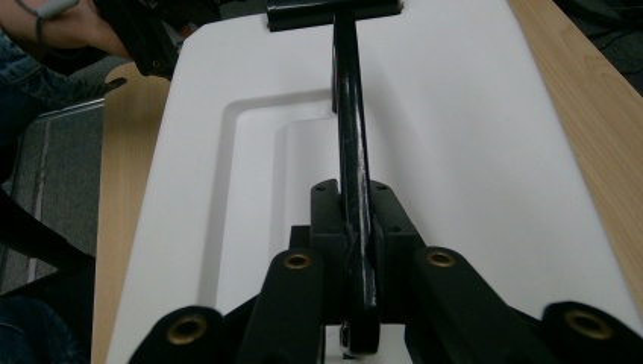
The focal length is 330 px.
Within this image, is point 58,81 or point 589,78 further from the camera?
point 589,78

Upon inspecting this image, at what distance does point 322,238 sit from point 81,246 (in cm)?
130.0

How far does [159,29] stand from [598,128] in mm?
433

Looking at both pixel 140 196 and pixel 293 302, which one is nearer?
pixel 293 302

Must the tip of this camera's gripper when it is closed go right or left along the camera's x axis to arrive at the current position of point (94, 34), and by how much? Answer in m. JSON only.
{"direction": "left", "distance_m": 0.199}

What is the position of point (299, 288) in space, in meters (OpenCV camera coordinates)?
(-0.004, 0.020, 0.061)

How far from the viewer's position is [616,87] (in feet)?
1.185

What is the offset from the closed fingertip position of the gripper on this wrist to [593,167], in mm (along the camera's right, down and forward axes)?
(261, -20, 211)

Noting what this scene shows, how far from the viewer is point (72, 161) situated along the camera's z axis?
1246 mm

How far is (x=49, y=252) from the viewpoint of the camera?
21.61 inches

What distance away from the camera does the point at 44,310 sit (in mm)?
399

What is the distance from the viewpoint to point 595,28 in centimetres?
121.7

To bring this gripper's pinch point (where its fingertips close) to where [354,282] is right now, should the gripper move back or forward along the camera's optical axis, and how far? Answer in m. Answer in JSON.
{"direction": "back", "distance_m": 0.035}

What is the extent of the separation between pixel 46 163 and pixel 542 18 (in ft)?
5.245

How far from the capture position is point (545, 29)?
40.7 cm

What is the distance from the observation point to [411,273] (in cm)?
7.1

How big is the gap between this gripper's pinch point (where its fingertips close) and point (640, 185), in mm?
354

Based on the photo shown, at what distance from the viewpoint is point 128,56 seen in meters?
0.282

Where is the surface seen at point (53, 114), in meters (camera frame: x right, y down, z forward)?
(-1.119, -0.281, 1.370)

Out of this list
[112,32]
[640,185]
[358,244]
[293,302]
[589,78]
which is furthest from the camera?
[589,78]

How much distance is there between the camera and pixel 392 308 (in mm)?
77

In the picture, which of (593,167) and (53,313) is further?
(53,313)

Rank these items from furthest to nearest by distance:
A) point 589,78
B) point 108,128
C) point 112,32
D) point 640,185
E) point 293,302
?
point 108,128
point 589,78
point 640,185
point 112,32
point 293,302

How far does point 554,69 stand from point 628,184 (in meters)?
0.152

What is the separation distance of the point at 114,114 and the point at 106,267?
0.664 feet

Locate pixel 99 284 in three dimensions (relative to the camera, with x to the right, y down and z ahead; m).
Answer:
(-0.221, 0.103, 0.326)
